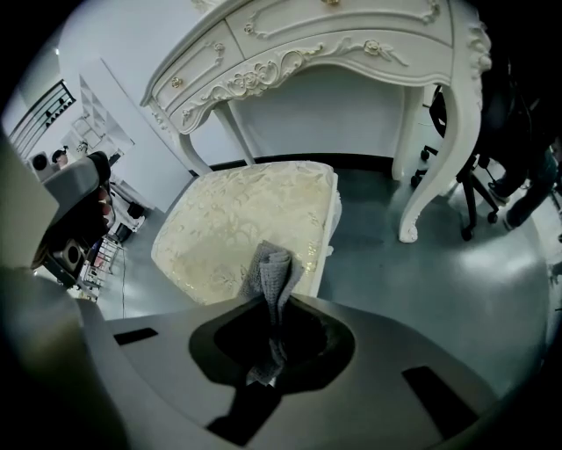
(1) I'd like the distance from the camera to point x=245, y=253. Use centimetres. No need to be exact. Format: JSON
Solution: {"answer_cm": 14}
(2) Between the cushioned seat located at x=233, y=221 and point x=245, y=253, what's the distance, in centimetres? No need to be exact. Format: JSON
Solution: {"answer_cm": 5}
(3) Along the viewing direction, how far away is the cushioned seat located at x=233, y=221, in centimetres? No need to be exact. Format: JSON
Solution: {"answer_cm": 17}
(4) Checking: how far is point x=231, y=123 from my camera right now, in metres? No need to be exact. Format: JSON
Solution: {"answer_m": 0.65}
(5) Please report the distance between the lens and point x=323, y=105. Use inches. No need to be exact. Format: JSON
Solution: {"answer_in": 19}
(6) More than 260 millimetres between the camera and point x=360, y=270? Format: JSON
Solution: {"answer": true}
